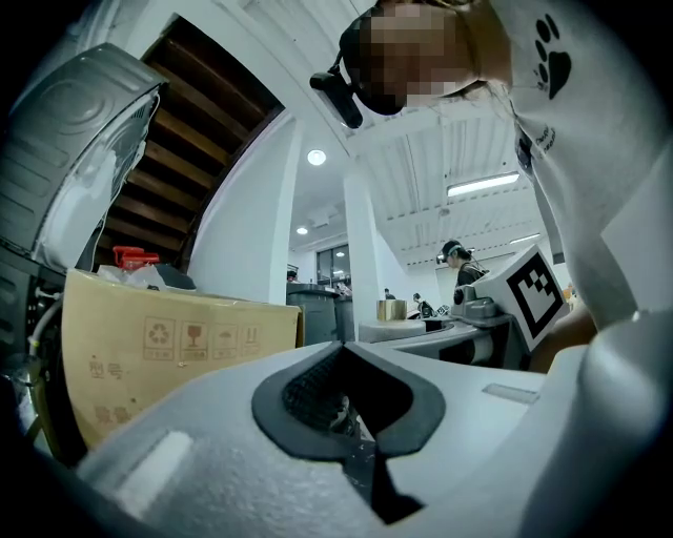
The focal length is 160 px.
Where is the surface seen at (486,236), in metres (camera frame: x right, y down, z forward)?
(4.043, -0.814, 3.417)

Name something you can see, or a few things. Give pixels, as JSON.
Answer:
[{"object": "cardboard box", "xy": [157, 347]}]

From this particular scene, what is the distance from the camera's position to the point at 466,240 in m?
3.688

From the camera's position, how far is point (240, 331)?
10.94 inches

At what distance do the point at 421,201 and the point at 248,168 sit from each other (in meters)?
2.617

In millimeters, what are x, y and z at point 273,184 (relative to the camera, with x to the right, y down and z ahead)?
(-382, -481, 832)

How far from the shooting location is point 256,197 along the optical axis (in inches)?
35.98

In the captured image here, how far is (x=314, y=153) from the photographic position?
3.534 metres

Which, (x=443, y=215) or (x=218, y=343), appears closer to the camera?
(x=218, y=343)

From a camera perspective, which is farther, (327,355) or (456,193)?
(456,193)

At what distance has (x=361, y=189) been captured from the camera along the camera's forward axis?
1599mm

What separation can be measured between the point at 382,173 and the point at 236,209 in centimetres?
186.3

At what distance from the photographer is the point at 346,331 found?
151.6cm

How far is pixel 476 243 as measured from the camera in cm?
355.7

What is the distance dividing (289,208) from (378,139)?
1.274 m

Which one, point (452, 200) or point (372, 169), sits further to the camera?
point (452, 200)

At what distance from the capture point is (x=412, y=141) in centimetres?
147.0

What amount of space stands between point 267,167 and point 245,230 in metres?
0.508
